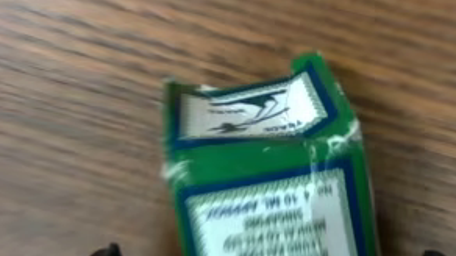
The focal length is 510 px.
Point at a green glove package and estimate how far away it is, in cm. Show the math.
Pixel: (266, 174)
Endpoints: (183, 244), (372, 207)
Size in the image = √((372 - 183)² + (244 - 207)²) = 193 px
Physical size ≈ 2.7 cm
Distance from the camera = focal length · physical size / size in the image = 510 · 2.7 / 193 = 7.1 cm
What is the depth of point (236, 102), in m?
0.090
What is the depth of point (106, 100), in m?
0.105
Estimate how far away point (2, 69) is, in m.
0.106
